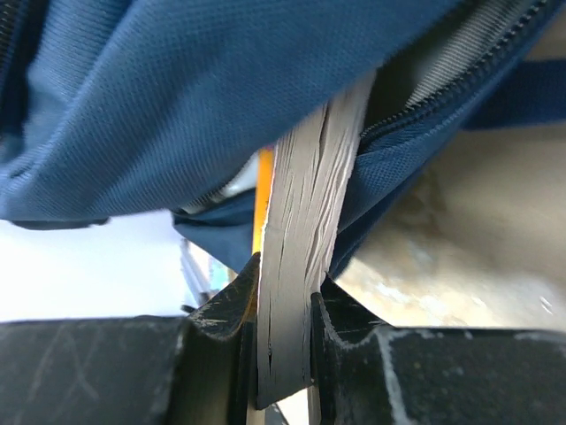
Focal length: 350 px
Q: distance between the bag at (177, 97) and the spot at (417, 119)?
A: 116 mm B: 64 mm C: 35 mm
B

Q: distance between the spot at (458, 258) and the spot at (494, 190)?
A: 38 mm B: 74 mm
A

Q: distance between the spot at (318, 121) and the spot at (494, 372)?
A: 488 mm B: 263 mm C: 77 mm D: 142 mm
C

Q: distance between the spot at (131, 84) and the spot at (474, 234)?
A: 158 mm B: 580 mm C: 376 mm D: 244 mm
A

